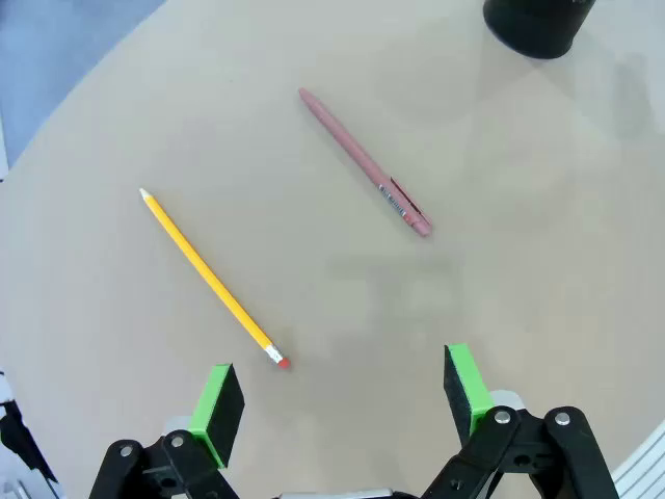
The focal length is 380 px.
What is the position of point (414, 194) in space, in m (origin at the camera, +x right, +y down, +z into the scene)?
(0.055, -0.042, 0.252)

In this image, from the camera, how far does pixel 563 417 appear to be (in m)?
0.09

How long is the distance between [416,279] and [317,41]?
206 millimetres

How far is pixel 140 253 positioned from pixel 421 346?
230 mm

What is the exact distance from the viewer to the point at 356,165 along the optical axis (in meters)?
0.26

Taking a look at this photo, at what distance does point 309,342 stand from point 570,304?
18.6 centimetres

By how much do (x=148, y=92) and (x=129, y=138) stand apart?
1.90 inches

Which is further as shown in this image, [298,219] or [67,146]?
[67,146]

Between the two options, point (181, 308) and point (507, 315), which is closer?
point (507, 315)

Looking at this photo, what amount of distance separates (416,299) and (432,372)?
1.99 inches

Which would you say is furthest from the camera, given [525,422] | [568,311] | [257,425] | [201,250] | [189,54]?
[189,54]

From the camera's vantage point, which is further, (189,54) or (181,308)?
(189,54)

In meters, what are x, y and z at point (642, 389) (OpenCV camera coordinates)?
(0.237, 0.102, 0.207)

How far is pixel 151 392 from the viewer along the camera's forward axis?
0.887 ft

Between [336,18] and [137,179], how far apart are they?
0.22 metres

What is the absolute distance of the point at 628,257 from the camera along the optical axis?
0.22 m

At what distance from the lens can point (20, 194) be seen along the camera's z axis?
324 millimetres

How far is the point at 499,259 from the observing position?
0.781 ft

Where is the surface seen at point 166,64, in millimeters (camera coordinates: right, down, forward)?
(-158, -181, 301)

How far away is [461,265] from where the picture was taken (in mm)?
242

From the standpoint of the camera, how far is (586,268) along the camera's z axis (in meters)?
0.23

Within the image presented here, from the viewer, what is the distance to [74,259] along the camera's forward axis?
11.71 inches

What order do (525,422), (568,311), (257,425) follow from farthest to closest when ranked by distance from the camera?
(257,425) → (568,311) → (525,422)
